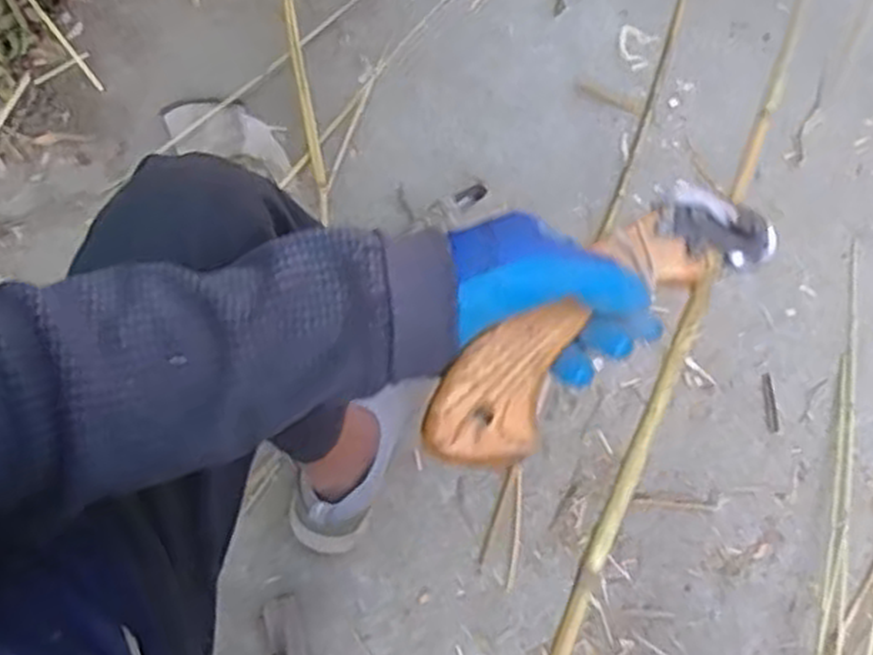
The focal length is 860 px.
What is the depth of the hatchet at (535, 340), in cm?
43.5
